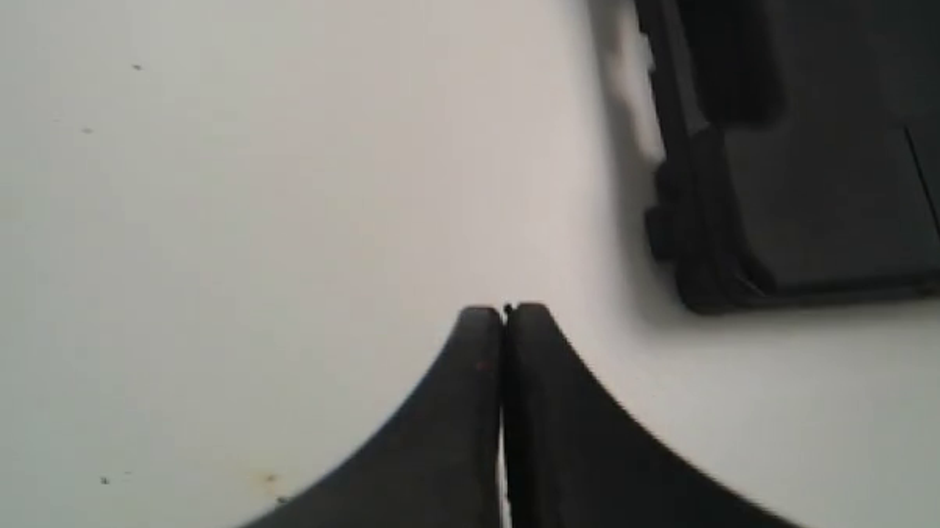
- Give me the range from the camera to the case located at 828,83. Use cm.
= 36.7
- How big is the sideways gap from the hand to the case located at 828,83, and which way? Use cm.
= 15.5 to the right
